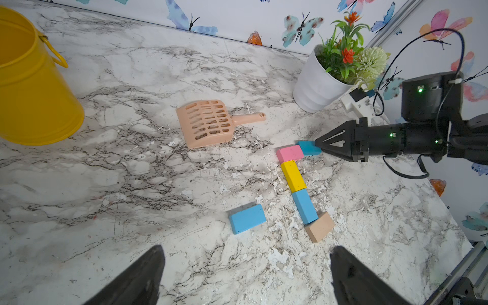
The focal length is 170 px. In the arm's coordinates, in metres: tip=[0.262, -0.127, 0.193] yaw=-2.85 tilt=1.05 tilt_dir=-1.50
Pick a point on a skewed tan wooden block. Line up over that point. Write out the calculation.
Skewed tan wooden block: pixel (319, 227)
Spot straight below the gripper: (200, 259)
Gap right in the image ≈ 0.210 m
Gap up in the image ≈ 0.050 m
Image right, in the arm's axes = (cos(yaw), sin(yaw)) = (cos(-2.85), sin(-2.85)) = (-0.958, -0.287)
Image up, in the arm's axes = (-sin(yaw), cos(yaw)) = (0.287, -0.958)
Move = gap right * image right + gap up * image up = 0.210 * (-0.958, -0.287) + 0.050 * (0.287, -0.958) = (-0.187, -0.108) m
Goal = tip + move = (0.262, -0.127) + (-0.187, -0.108) = (0.075, -0.235) m
Length of the move = sqrt((-0.187)^2 + (-0.108)^2) = 0.216 m
Lined up before the move (within 0.02 m)? 0.216 >= 0.02, so no
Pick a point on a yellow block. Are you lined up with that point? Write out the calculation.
Yellow block: pixel (292, 175)
Spot straight below the gripper: (200, 259)
Gap right in the image ≈ 0.162 m
Gap up in the image ≈ 0.137 m
Image right, in the arm's axes = (cos(yaw), sin(yaw)) = (cos(-2.85), sin(-2.85)) = (-0.958, -0.287)
Image up, in the arm's axes = (-sin(yaw), cos(yaw)) = (0.287, -0.958)
Move = gap right * image right + gap up * image up = 0.162 * (-0.958, -0.287) + 0.137 * (0.287, -0.958) = (-0.116, -0.178) m
Goal = tip + move = (0.262, -0.127) + (-0.116, -0.178) = (0.146, -0.305) m
Length of the move = sqrt((-0.116)^2 + (-0.178)^2) = 0.212 m
Lined up (within 0.02 m)? 0.212 >= 0.02, so no
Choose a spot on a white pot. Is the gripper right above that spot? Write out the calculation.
White pot: pixel (316, 84)
Spot straight below the gripper: (200, 259)
Gap right in the image ≈ 0.217 m
Gap up in the image ≈ 0.337 m
Image right, in the arm's axes = (cos(yaw), sin(yaw)) = (cos(-2.85), sin(-2.85)) = (-0.958, -0.287)
Image up, in the arm's axes = (-sin(yaw), cos(yaw)) = (0.287, -0.958)
Move = gap right * image right + gap up * image up = 0.217 * (-0.958, -0.287) + 0.337 * (0.287, -0.958) = (-0.111, -0.385) m
Goal = tip + move = (0.262, -0.127) + (-0.111, -0.385) = (0.151, -0.512) m
Length of the move = sqrt((-0.111)^2 + (-0.385)^2) = 0.401 m
Lined up (within 0.02 m)? 0.401 >= 0.02, so no
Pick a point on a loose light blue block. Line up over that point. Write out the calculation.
Loose light blue block: pixel (247, 218)
Spot straight below the gripper: (200, 259)
Gap right in the image ≈ 0.066 m
Gap up in the image ≈ 0.054 m
Image right, in the arm's axes = (cos(yaw), sin(yaw)) = (cos(-2.85), sin(-2.85)) = (-0.958, -0.287)
Image up, in the arm's axes = (-sin(yaw), cos(yaw)) = (0.287, -0.958)
Move = gap right * image right + gap up * image up = 0.066 * (-0.958, -0.287) + 0.054 * (0.287, -0.958) = (-0.048, -0.071) m
Goal = tip + move = (0.262, -0.127) + (-0.048, -0.071) = (0.214, -0.198) m
Length of the move = sqrt((-0.048)^2 + (-0.071)^2) = 0.086 m
Lined up before the move (within 0.02 m)? 0.086 >= 0.02, so no
